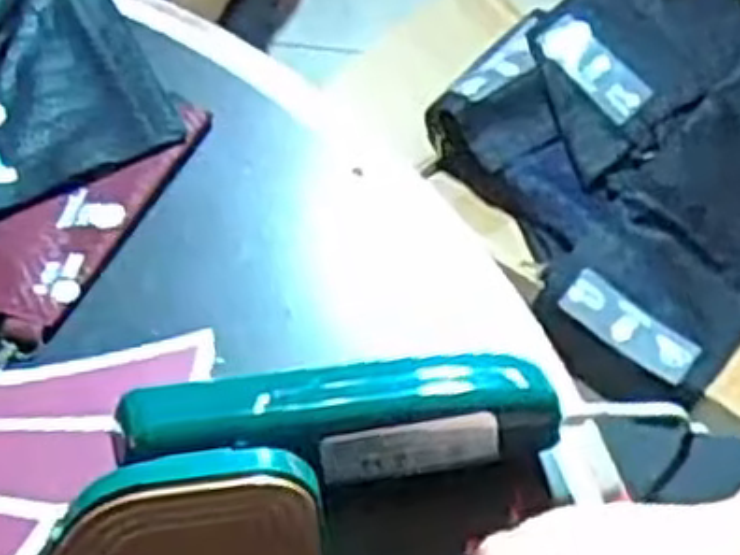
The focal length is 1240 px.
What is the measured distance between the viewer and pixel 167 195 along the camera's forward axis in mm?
570

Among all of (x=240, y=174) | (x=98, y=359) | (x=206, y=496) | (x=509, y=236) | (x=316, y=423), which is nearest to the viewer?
(x=206, y=496)

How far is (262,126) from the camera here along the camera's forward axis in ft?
1.988

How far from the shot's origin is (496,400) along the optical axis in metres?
0.466

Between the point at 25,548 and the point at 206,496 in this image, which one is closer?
the point at 206,496

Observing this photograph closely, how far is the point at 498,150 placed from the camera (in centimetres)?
100.5

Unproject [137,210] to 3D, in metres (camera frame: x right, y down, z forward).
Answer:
(-0.107, -0.031, 0.570)

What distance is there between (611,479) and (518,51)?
602 mm

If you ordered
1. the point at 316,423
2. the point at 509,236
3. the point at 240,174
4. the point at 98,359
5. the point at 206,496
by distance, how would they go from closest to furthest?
the point at 206,496, the point at 316,423, the point at 98,359, the point at 240,174, the point at 509,236

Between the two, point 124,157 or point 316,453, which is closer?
point 316,453

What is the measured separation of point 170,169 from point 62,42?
0.110 m

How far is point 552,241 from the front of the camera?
987 millimetres

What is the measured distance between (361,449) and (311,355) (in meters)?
0.081

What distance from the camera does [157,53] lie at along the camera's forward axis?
2.077 feet

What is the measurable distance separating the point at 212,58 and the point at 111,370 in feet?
0.642

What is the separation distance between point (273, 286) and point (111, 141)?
11.5 centimetres

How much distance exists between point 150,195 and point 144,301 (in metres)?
0.062

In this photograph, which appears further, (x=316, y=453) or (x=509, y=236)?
(x=509, y=236)

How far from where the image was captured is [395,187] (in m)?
0.589

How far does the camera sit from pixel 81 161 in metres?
0.587

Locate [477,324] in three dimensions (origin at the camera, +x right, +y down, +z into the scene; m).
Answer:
(0.047, 0.020, 0.543)

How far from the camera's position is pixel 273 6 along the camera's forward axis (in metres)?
1.375

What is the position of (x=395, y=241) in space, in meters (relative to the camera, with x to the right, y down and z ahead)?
(0.012, -0.016, 0.567)
